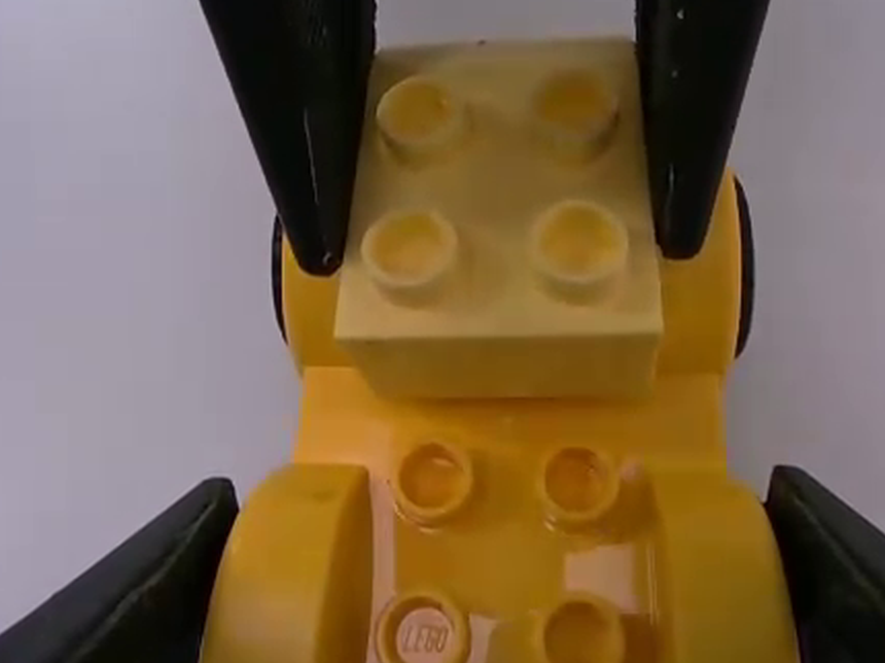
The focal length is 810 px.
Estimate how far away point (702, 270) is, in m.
0.100
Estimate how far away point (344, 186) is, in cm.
9.1
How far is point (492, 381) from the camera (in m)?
0.096
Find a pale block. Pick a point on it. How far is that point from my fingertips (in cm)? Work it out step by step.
Where the fingertips would meet: at (504, 521), depth ≈ 9.5 cm
Pale block: at (497, 227), depth ≈ 8.9 cm
Ahead = object depth − fingertip depth = 8.9 − 9.5 = -0.6 cm
Right of the fingertips ≈ -0.1 cm
Down from the fingertips ≈ -3.5 cm
Straight-line distance = √(ahead² + right² + down²) = √((-0.6)² + (-0.1)² + (-3.5)²) = 3.6 cm
